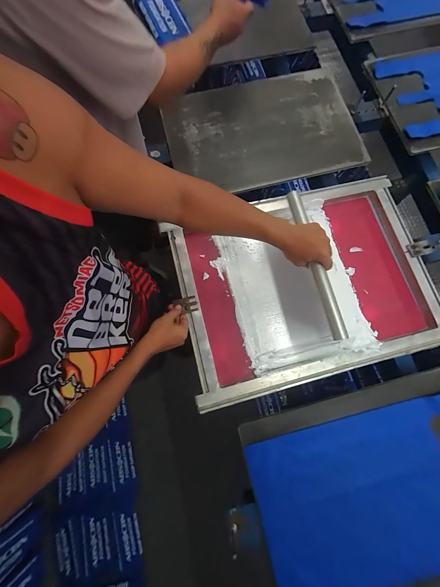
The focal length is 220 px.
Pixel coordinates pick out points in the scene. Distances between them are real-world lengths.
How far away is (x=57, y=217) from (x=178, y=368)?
138.9 cm

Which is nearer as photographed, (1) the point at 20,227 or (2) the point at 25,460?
(1) the point at 20,227

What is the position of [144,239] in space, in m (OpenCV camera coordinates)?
(-0.379, -0.269, 1.093)

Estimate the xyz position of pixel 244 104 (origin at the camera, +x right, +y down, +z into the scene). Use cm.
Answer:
(8.0, -61.2, 70.9)

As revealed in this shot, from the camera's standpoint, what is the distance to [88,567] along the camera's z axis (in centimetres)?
109.1

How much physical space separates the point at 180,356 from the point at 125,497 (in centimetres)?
82.1

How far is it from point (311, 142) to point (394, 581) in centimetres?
113.3

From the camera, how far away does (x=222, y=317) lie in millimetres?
557

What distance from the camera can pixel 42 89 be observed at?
6.74 inches

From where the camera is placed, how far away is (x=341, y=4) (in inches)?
33.53

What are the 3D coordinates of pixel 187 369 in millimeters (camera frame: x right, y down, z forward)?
(-215, 503, 1457)

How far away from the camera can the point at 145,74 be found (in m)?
0.411

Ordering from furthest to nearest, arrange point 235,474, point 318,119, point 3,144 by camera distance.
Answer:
point 235,474 > point 318,119 > point 3,144

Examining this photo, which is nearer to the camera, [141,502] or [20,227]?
[20,227]

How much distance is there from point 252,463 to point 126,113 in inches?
32.90

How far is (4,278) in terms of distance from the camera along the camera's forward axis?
17.6cm

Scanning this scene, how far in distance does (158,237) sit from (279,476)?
3.401 feet

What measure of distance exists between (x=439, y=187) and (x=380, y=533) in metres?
0.910

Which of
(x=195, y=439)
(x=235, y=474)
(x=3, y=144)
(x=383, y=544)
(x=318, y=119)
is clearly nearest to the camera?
(x=3, y=144)

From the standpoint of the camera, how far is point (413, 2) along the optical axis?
33.91 inches

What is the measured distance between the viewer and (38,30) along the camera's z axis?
0.303 metres

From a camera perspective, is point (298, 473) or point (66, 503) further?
point (66, 503)

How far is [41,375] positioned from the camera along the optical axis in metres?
0.222
